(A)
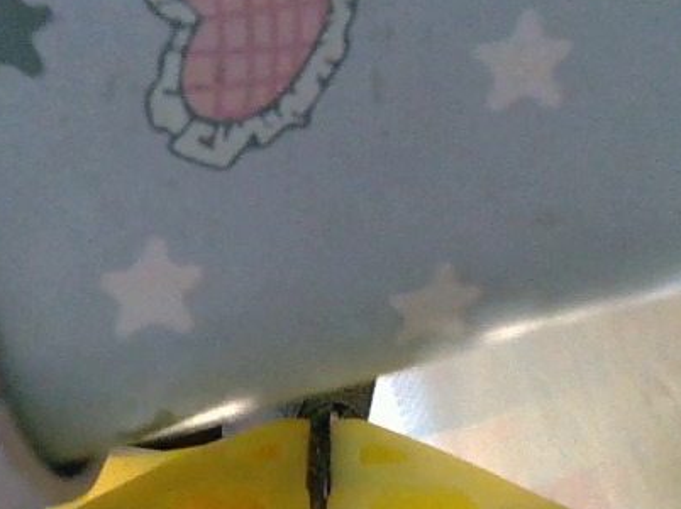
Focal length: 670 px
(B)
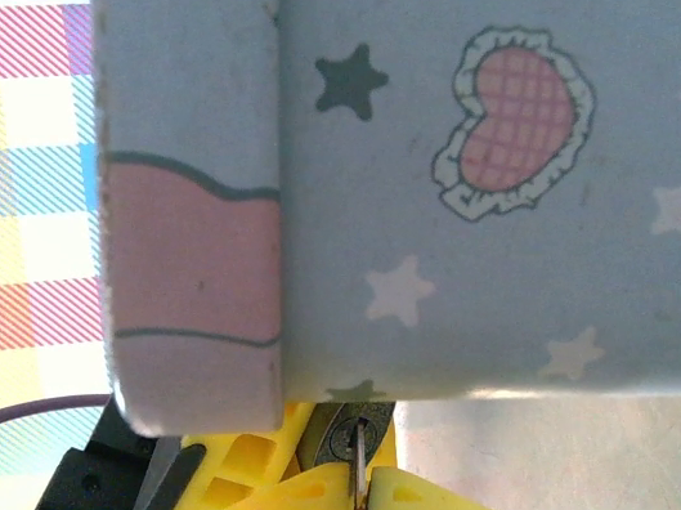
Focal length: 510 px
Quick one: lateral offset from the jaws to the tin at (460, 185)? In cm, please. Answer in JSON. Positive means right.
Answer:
{"right_cm": 0.9}
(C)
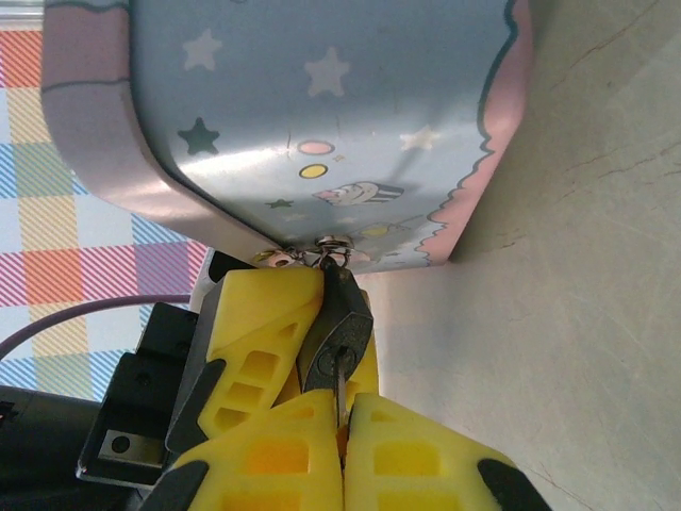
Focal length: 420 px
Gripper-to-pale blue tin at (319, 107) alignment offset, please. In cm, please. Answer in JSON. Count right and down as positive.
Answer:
{"right_cm": -0.4, "down_cm": -6.4}
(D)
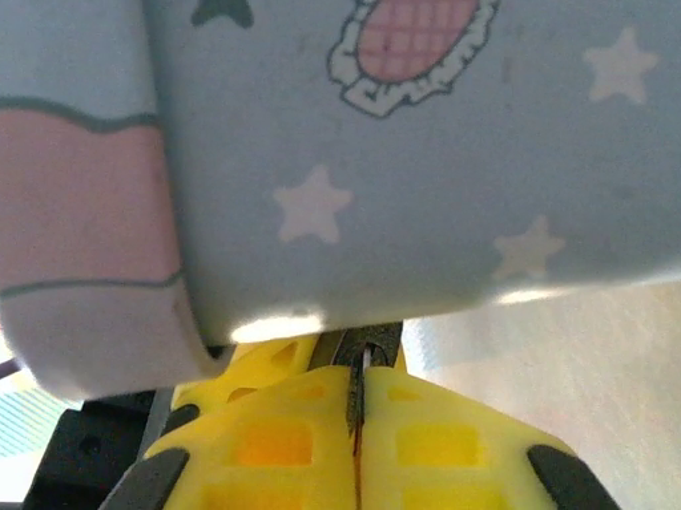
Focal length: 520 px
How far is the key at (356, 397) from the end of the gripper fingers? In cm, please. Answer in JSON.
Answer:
{"result_cm": 1.9}
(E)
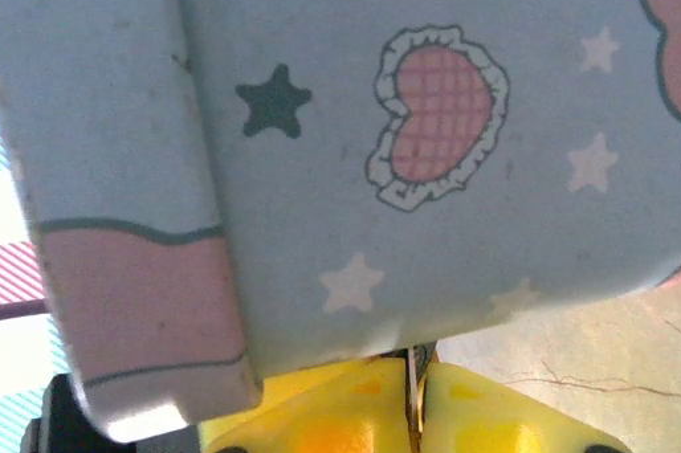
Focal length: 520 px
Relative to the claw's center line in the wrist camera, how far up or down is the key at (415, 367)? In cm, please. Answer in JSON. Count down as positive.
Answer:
{"down_cm": -0.9}
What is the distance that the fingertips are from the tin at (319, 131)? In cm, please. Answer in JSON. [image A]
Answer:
{"result_cm": 5.4}
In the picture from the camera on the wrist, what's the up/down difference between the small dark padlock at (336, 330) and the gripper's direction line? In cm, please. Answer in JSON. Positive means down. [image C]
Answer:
{"down_cm": -0.6}
